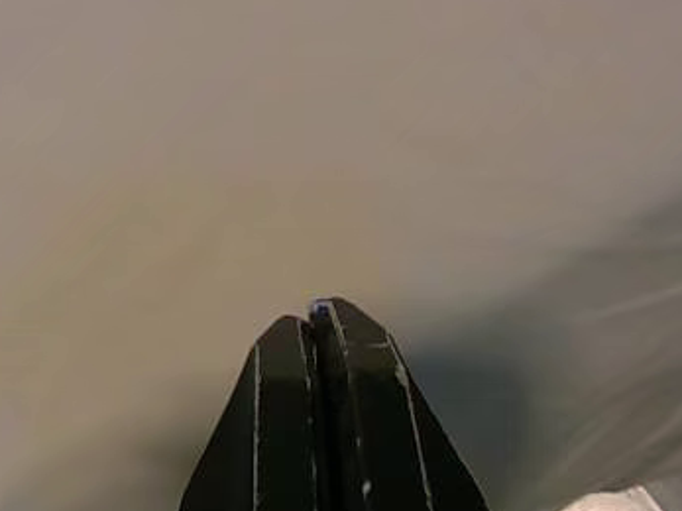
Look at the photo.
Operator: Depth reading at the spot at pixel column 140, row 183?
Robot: Roughly 0.171 m
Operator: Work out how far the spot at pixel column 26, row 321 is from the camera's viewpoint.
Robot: Roughly 0.162 m
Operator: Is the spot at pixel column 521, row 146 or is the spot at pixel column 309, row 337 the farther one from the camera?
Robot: The spot at pixel column 521, row 146
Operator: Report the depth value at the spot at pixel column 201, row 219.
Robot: Roughly 0.167 m
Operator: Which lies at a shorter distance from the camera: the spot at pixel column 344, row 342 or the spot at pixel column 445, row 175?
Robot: The spot at pixel column 344, row 342
